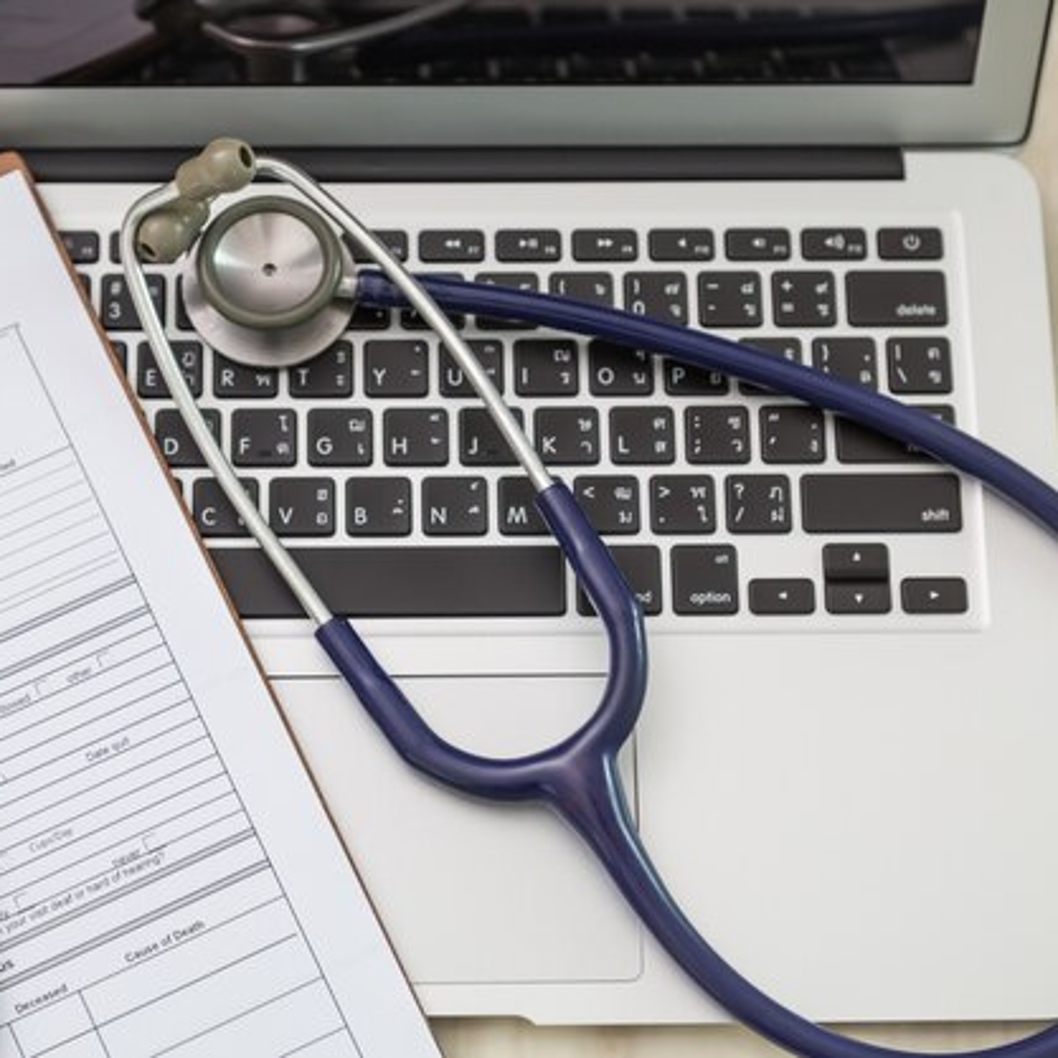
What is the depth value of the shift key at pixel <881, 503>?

I'd estimate 70.0 cm.

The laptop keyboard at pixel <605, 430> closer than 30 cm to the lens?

No.

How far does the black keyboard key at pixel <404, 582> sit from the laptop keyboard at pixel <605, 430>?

They're about 6.5 cm apart.

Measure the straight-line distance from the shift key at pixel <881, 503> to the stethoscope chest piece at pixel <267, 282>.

roughly 16.5 cm

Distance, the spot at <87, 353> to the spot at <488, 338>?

Around 10.2 cm.

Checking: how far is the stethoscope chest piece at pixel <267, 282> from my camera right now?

Roughly 71.0 cm from the viewpoint.

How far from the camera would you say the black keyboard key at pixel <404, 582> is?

Its depth is about 69.4 cm.

